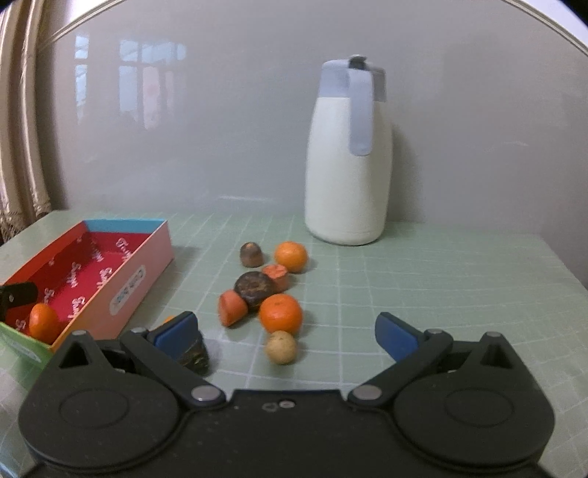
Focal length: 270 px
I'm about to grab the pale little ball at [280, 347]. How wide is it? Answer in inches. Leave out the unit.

1.1

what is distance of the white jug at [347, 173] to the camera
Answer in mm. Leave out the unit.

350

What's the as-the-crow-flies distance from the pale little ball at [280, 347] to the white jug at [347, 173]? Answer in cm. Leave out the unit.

24.4

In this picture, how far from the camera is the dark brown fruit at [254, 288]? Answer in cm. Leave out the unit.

27.7

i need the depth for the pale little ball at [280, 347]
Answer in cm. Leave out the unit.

21.0

